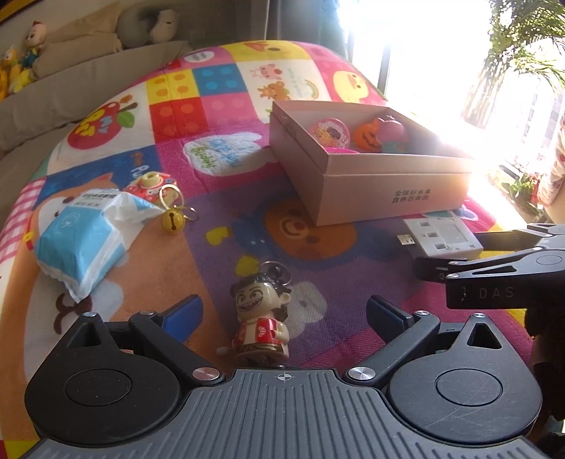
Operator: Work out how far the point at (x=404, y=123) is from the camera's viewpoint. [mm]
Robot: Around 342 millimetres.
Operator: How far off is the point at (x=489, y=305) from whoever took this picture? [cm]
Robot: I'd say 11 centimetres.
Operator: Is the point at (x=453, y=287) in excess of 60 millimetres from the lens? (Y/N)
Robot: Y
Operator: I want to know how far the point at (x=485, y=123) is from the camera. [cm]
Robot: Maybe 126 centimetres.
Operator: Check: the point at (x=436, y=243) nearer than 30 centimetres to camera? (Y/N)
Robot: Y
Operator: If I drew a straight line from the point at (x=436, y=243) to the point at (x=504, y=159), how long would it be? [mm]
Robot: Estimated: 1901 millimetres.
